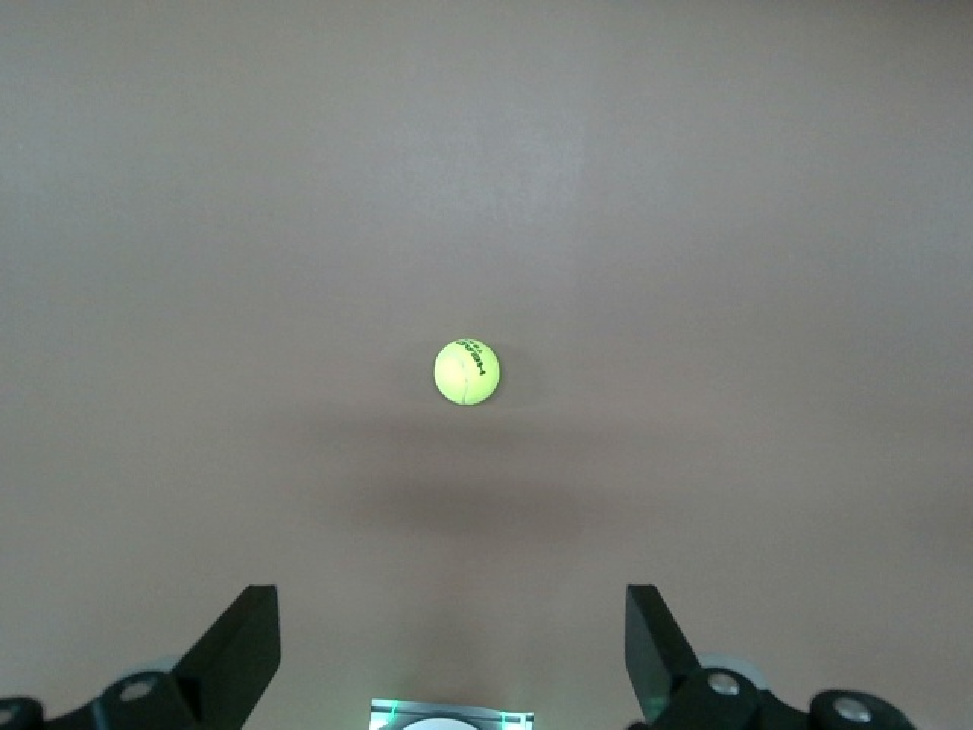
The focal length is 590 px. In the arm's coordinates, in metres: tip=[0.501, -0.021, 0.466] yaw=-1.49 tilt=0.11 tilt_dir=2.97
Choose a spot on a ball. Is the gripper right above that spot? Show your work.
Ball: at (467, 365)
Spot straight below the gripper: (493, 343)
Gap right in the picture ~ -0.025 m
Gap up in the picture ~ -0.014 m
Picture right, in the arm's axes = (cos(yaw), sin(yaw)) = (cos(-1.49), sin(-1.49)) = (0.081, -0.997)
Picture up, in the arm's axes = (-sin(yaw), cos(yaw)) = (0.997, 0.081)
Move = gap right * picture right + gap up * picture up = -0.025 * (0.081, -0.997) + (-0.014) * (0.997, 0.081) = (-0.016, 0.024) m
Target = tip + move = (0.501, -0.021) + (-0.016, 0.024) = (0.485, 0.003) m
Distance to move = sqrt((-0.016)**2 + 0.024**2) = 0.029 m
Lined up (within 0.02 m)? 0.029 >= 0.02, so no
